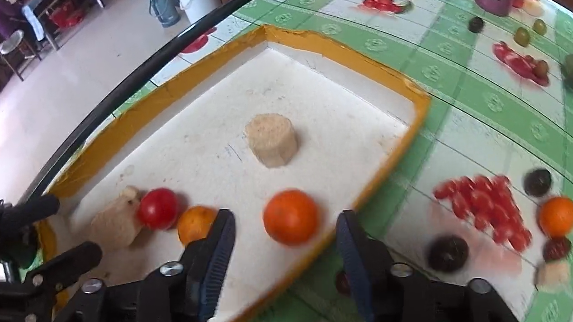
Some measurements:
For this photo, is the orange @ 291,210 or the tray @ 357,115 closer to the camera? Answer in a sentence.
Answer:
Looking at the orange @ 291,210 and the tray @ 357,115, what sits nearer the lens is the orange.
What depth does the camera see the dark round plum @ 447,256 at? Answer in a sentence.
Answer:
In camera coordinates, the dark round plum @ 447,256 has a depth of 13.5 cm.
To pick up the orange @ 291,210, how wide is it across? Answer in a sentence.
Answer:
The span of the orange @ 291,210 from edge to edge is 3.3 cm.
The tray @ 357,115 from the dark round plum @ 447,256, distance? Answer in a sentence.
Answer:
Taking depth into account, the tray @ 357,115 and the dark round plum @ 447,256 are 13.0 cm apart.
